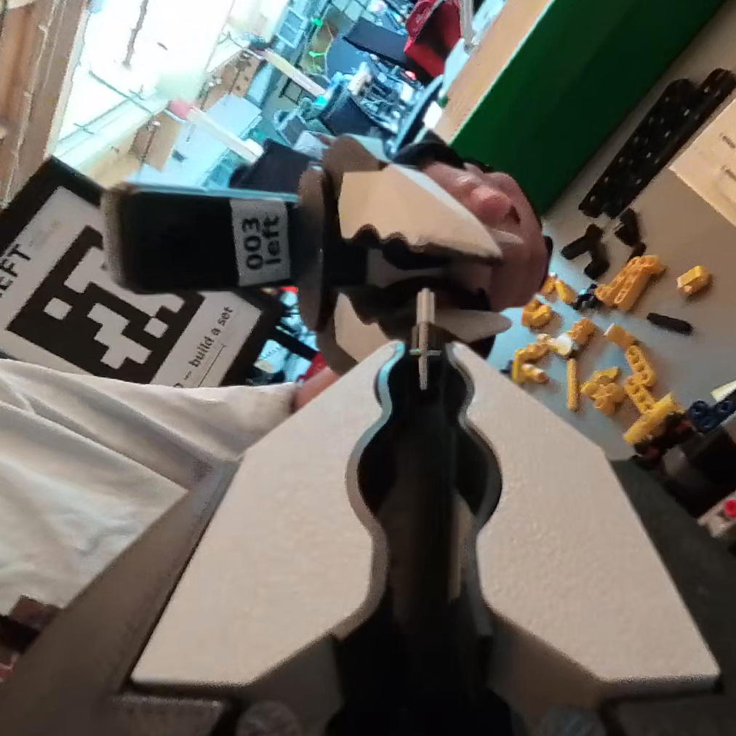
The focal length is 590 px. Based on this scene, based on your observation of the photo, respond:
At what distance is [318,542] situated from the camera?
0.263ft

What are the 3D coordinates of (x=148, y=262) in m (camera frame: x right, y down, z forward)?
(-0.088, -0.041, 0.257)

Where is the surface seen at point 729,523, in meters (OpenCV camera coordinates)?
(0.113, 0.049, 0.167)

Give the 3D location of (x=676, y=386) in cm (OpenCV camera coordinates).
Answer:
(14.4, 1.0, 25.6)

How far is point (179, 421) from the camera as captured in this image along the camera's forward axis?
50.4 centimetres

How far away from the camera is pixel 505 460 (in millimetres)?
93

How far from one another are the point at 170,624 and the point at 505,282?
22.8cm

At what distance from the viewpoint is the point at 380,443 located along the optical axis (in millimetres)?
102

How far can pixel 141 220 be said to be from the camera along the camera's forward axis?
0.253 m

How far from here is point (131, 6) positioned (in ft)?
18.062

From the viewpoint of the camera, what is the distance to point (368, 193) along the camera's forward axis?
21.6cm

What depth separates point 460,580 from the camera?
33.0 cm

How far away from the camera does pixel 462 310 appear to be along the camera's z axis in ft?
0.746
